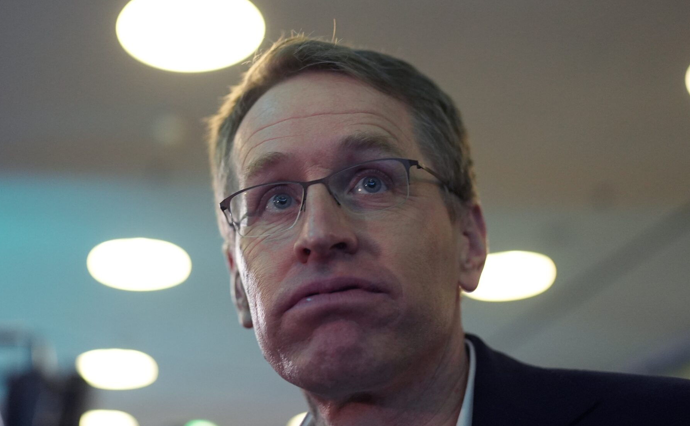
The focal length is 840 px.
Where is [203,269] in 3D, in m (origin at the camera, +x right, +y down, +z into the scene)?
(-1.10, 0.44, 6.60)

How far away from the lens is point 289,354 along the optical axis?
1.35m

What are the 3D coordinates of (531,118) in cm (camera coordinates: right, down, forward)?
(98, -50, 439)

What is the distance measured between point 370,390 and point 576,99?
3.19 m

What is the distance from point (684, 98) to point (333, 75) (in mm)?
3120

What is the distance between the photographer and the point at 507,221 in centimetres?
572

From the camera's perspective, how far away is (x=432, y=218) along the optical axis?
1456mm

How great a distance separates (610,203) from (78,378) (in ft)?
11.7

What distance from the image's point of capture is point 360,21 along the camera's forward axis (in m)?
3.65

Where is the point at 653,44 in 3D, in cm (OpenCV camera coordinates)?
(140, -76, 377)

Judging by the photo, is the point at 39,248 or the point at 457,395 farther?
the point at 39,248

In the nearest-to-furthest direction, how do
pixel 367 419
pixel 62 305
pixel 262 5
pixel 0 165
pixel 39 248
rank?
1. pixel 367 419
2. pixel 262 5
3. pixel 0 165
4. pixel 39 248
5. pixel 62 305

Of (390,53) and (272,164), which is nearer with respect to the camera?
(272,164)

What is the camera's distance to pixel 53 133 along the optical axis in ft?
15.3

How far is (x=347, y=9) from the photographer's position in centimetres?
359

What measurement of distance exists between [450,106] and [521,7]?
2.03 meters

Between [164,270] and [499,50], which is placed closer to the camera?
[499,50]

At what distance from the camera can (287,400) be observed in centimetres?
1101

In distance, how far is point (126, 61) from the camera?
3.96 meters

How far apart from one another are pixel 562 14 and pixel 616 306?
4.65 metres

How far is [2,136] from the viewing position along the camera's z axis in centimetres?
467

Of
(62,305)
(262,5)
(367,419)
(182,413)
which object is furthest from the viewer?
(182,413)

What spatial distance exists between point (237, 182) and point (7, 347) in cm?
514
